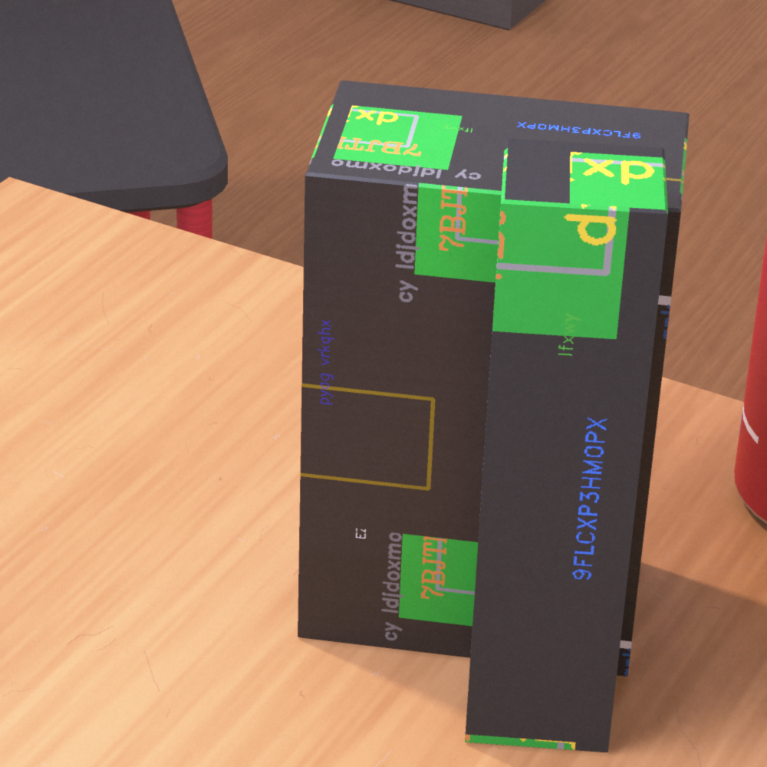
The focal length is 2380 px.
how far the box seen at 563,438 from point 342,517 roughly 98 mm
Quick check: how far is point 136,103 from point 298,208? roughly 818 mm
So how far away from us is point 438,610 in this picture? roughly 733 mm
Which is nearer to us in this shot, point 766,313 or the box seen at 563,438? the box seen at 563,438
How far into the scene is point 342,517, counting from the camera? roughly 720 mm
please estimate depth for point 298,208 roughly 2727 mm
Check which of point 567,406 and point 136,103 is farther from the camera. point 136,103
